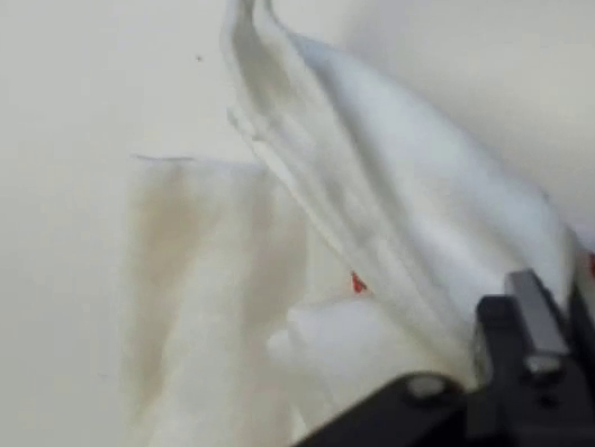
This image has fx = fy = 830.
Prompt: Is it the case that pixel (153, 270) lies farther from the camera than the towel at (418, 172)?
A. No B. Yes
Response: B

